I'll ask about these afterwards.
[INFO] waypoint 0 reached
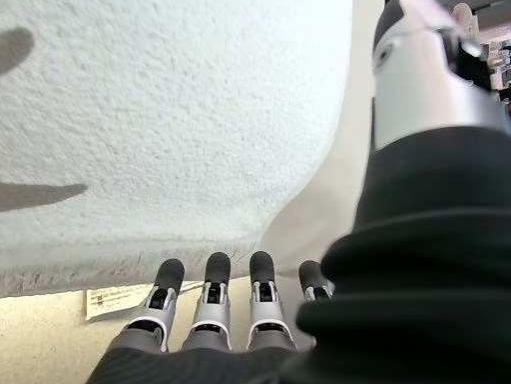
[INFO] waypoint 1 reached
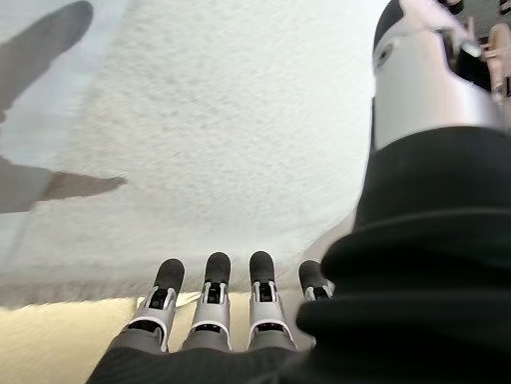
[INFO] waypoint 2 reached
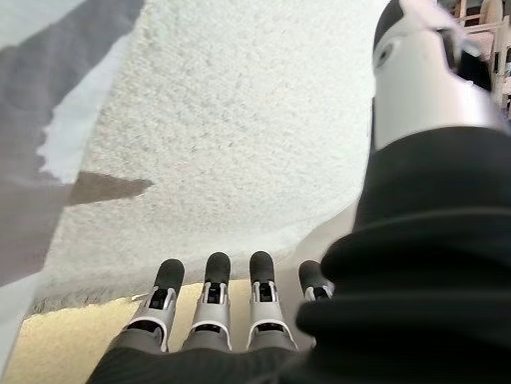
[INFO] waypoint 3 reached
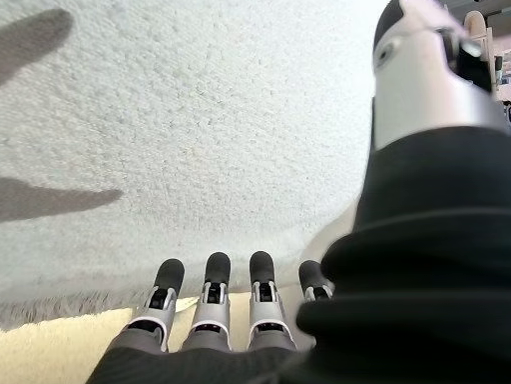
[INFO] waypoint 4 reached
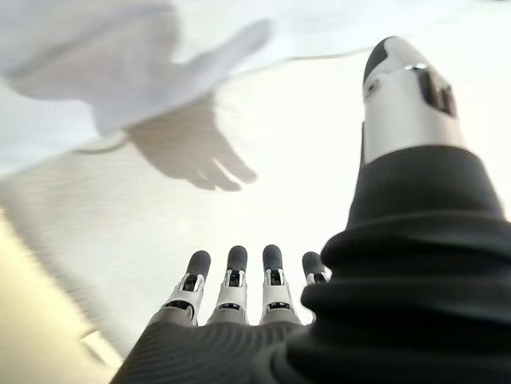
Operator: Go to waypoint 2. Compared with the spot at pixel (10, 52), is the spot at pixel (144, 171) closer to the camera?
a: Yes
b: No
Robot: b
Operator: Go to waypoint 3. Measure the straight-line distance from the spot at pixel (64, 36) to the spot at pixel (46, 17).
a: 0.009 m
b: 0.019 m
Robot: a
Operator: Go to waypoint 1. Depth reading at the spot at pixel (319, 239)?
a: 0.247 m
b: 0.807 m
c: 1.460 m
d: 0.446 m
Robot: d
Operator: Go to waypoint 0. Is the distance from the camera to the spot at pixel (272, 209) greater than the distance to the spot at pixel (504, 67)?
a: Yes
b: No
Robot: b
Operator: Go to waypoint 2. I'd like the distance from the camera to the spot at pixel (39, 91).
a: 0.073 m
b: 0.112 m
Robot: b
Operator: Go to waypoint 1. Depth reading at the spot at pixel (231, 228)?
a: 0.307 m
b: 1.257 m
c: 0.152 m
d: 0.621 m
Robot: a
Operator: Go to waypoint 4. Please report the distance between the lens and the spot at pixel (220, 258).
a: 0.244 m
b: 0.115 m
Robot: a
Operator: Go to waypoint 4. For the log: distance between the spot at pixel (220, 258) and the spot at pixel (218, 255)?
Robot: 0.005 m.
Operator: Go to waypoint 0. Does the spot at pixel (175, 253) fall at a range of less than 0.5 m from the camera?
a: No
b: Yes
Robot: b
